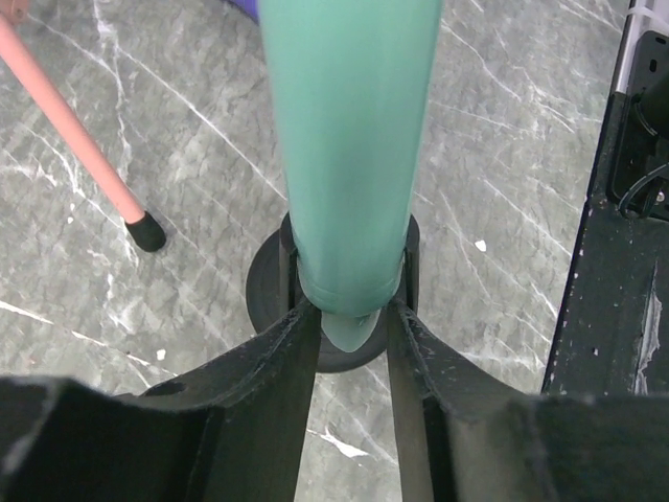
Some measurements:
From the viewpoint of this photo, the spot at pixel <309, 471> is 28.9 centimeters away.
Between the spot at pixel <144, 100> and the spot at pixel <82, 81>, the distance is 5.3 centimeters.
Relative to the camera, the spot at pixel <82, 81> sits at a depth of 37.9 centimeters.
